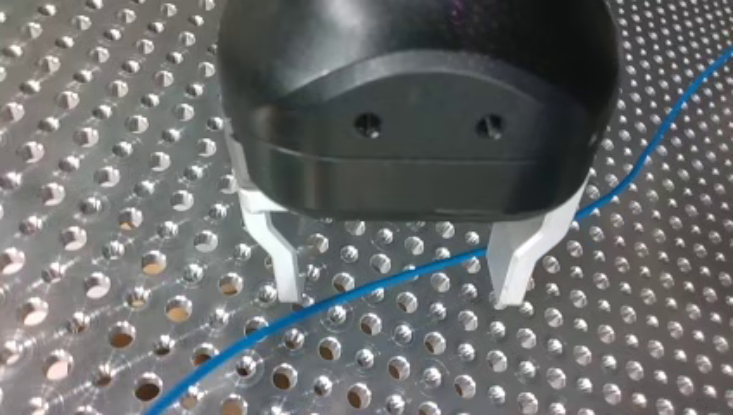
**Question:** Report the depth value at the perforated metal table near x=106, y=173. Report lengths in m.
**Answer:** 0.201

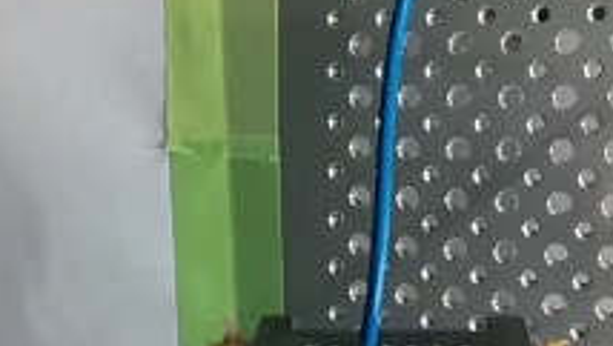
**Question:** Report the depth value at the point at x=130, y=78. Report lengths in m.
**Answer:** 0.384

